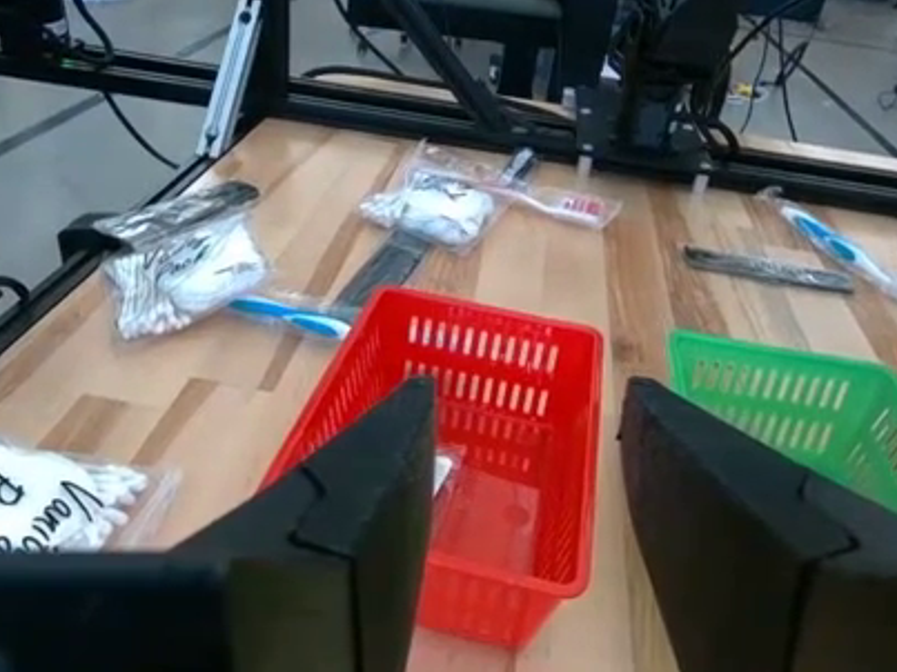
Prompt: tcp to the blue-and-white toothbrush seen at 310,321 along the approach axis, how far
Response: 27.7 centimeters from the fingertips.

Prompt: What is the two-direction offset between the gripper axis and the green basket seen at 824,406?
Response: The sideways and vertical offset from the gripper's axis to the green basket seen at 824,406 is 16.8 centimeters right and 12.7 centimeters down.

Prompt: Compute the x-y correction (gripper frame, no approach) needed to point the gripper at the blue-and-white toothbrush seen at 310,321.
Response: Move the gripper 9.7 centimeters left and 10.7 centimeters down.

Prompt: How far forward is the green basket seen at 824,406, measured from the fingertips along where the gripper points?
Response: I'd say 21.7 centimeters.

